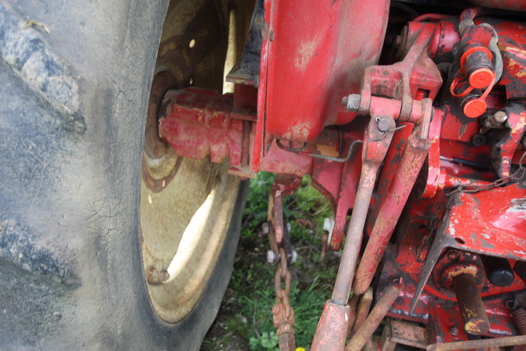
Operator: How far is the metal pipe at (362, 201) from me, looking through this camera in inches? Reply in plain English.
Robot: That's 37.2 in.
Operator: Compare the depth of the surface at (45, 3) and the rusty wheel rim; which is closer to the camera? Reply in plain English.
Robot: The surface at (45, 3) sits closer.
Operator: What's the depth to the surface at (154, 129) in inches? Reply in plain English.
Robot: Roughly 46.4 in from the viewpoint.
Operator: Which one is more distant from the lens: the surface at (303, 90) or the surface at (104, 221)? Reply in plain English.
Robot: Farther: the surface at (303, 90)
